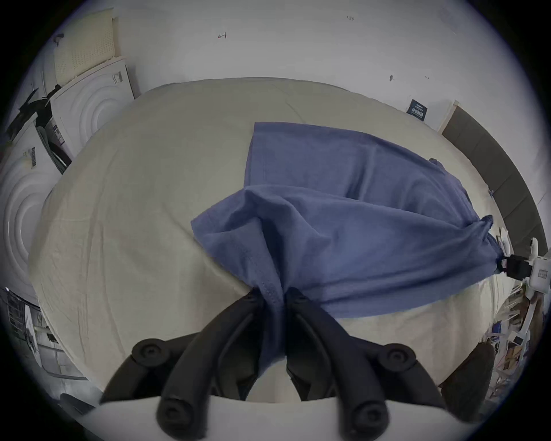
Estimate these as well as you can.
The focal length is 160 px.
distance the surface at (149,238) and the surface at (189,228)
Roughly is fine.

5 centimeters

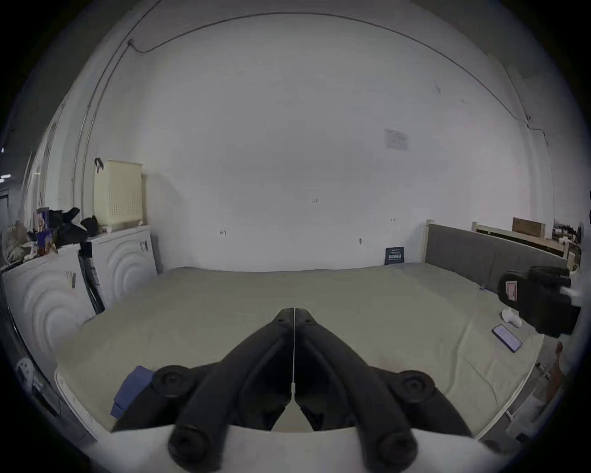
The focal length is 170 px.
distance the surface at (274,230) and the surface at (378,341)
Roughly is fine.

91 centimeters

